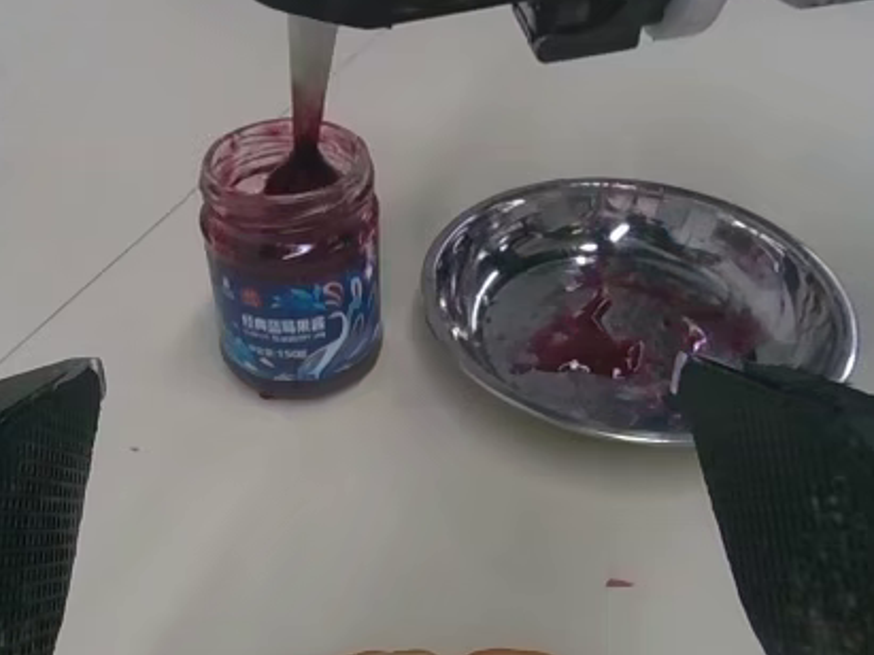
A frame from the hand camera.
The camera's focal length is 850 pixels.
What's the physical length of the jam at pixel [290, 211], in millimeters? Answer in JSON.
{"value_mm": 88}
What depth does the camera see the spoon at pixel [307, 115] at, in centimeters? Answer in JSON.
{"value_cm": 25}
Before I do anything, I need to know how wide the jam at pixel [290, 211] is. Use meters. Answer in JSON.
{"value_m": 0.05}
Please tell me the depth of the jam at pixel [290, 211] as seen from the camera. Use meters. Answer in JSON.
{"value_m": 0.23}
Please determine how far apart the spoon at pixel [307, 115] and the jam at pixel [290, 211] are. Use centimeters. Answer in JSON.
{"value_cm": 3}
